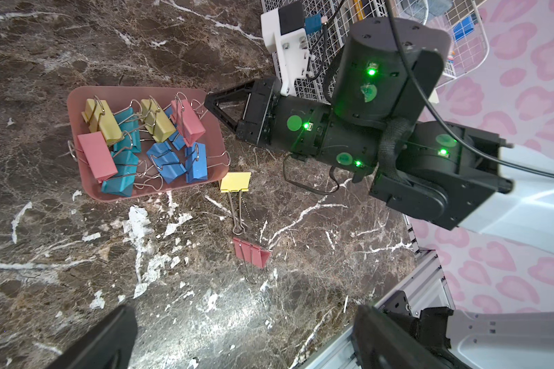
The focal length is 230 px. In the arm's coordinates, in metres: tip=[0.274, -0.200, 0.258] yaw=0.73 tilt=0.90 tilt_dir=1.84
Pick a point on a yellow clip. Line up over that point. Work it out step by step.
Yellow clip: pixel (236, 182)
Where the gripper would land: (152, 281)
Gap right in the image ≈ 0.109 m
Gap up in the image ≈ 0.138 m
Image right, in the arm's axes = (cos(yaw), sin(yaw)) = (cos(0.73), sin(0.73)) = (0.745, 0.667)
Image up, in the arm's axes = (-sin(yaw), cos(yaw)) = (-0.667, 0.745)
Move = gap right × image right + gap up × image up = 0.109 × (0.745, 0.667) + 0.138 × (-0.667, 0.745) = (-0.011, 0.176) m
New position = tip + move = (0.274, -0.200) + (-0.011, 0.176) = (0.263, -0.024) m
Distance to move = √((-0.011)² + 0.176²) = 0.176 m
Lined up before the move (within 0.02 m)? 0.176 ≥ 0.02, so no
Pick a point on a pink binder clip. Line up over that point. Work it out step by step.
Pink binder clip: pixel (187, 122)
Where the gripper would land: (152, 281)
Gap right in the image ≈ 0.017 m
Gap up in the image ≈ 0.194 m
Image right, in the arm's axes = (cos(yaw), sin(yaw)) = (cos(0.73), sin(0.73)) = (0.745, 0.667)
Image up, in the arm's axes = (-sin(yaw), cos(yaw)) = (-0.667, 0.745)
Move = gap right × image right + gap up × image up = 0.017 × (0.745, 0.667) + 0.194 × (-0.667, 0.745) = (-0.117, 0.156) m
New position = tip + move = (0.274, -0.200) + (-0.117, 0.156) = (0.157, -0.044) m
Distance to move = √((-0.117)² + 0.156²) = 0.195 m
Lined up before the move (within 0.02 m)? 0.195 ≥ 0.02, so no
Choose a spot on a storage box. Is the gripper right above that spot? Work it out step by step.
Storage box: pixel (75, 99)
Where the gripper would land: (152, 281)
Gap right in the image ≈ -0.113 m
Gap up in the image ≈ 0.198 m
Image right, in the arm's axes = (cos(yaw), sin(yaw)) = (cos(0.73), sin(0.73)) = (0.745, 0.667)
Image up, in the arm's axes = (-sin(yaw), cos(yaw)) = (-0.667, 0.745)
Move = gap right × image right + gap up × image up = -0.113 × (0.745, 0.667) + 0.198 × (-0.667, 0.745) = (-0.216, 0.072) m
New position = tip + move = (0.274, -0.200) + (-0.216, 0.072) = (0.058, -0.128) m
Distance to move = √((-0.216)² + 0.072²) = 0.228 m
Lined up (within 0.02 m)? 0.228 ≥ 0.02, so no
